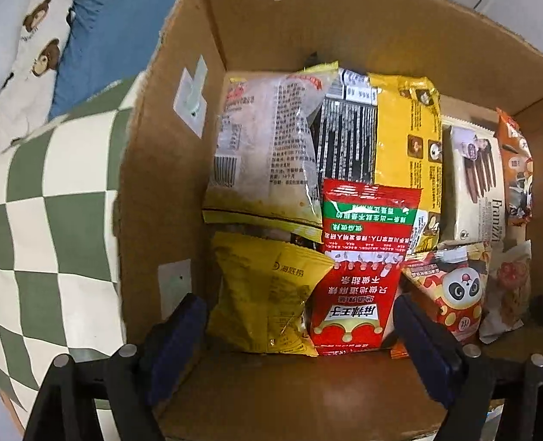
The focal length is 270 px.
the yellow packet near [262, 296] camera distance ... 0.155 metres
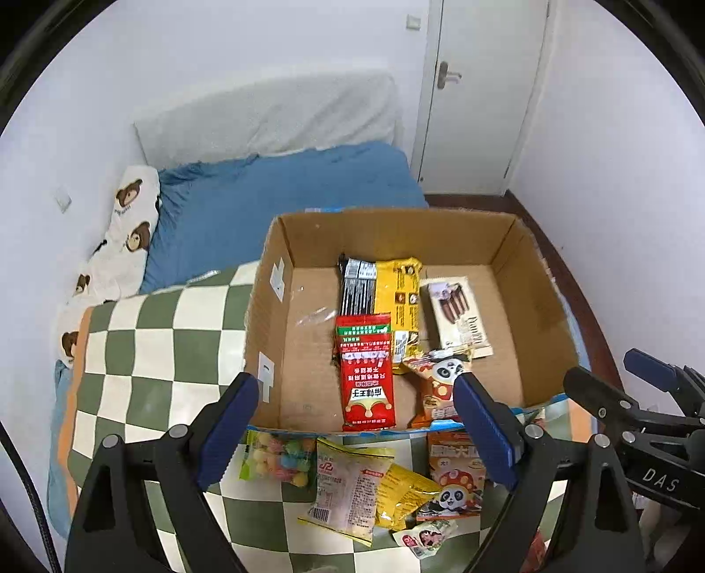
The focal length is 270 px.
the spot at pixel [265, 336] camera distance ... 0.274 metres
